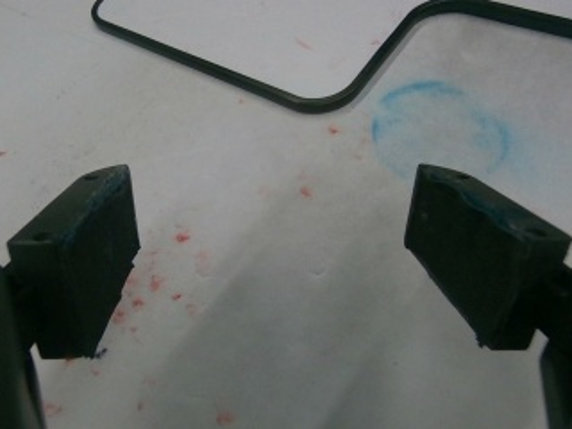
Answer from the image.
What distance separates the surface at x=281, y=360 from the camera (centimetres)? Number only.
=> 11.1
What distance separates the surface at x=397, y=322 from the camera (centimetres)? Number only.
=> 11.3
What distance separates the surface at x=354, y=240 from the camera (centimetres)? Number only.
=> 12.7
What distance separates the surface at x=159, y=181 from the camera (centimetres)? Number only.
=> 14.6
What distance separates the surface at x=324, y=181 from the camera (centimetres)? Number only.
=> 13.9
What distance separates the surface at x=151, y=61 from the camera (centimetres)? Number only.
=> 18.2
